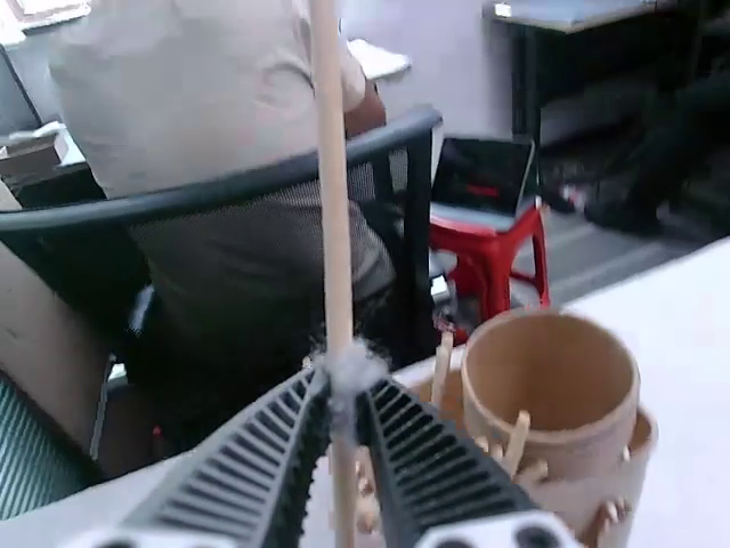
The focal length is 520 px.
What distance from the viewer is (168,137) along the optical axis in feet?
1.876

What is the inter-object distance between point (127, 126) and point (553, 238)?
1.489m

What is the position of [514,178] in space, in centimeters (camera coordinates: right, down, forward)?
(39.5, -22.0, 127.3)

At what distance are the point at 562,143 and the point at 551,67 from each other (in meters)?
0.327

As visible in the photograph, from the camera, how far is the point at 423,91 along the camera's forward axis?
6.583ft

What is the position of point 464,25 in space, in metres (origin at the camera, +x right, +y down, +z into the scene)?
(0.411, -0.898, 1.927)

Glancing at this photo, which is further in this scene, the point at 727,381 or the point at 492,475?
the point at 727,381

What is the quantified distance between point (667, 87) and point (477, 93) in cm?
72.4

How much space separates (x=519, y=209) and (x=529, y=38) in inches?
39.19

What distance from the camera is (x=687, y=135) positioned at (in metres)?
1.534

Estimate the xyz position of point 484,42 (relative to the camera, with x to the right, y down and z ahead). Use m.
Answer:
(0.495, -0.856, 1.977)

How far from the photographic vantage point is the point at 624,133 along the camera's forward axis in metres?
2.212

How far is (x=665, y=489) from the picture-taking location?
37.6cm

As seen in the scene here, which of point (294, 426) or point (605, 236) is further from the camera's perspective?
point (605, 236)

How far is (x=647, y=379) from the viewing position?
0.457 metres

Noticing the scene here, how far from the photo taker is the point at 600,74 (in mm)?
2064

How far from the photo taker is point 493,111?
2130 millimetres

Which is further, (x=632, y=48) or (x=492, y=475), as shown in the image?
(x=632, y=48)

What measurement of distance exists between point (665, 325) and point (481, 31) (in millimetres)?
1738

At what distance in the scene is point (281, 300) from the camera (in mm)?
670

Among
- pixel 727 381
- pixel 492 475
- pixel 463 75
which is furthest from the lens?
pixel 463 75

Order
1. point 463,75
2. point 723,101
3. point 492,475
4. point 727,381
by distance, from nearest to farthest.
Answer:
point 492,475
point 727,381
point 723,101
point 463,75

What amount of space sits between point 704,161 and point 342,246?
6.049 ft
